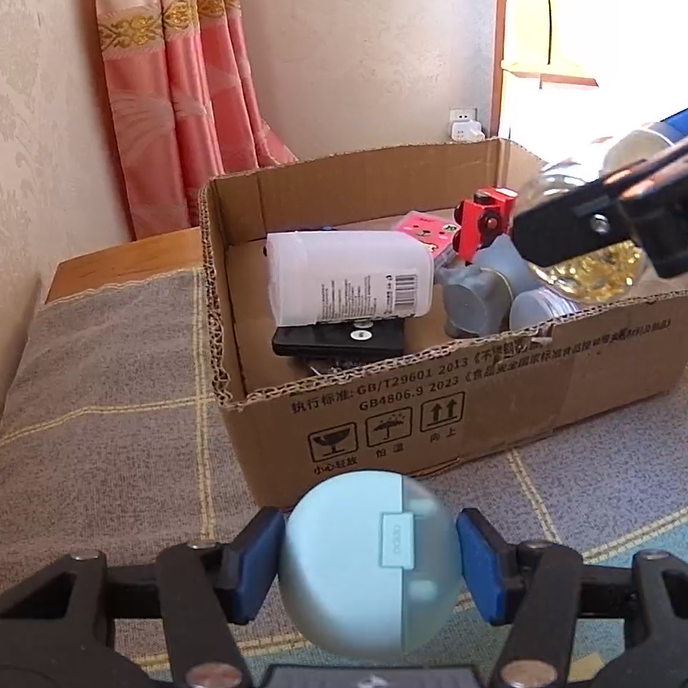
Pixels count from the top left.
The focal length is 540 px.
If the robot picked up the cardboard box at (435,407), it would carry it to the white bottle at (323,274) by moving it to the left in the frame.
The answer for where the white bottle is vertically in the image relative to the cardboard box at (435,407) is up.
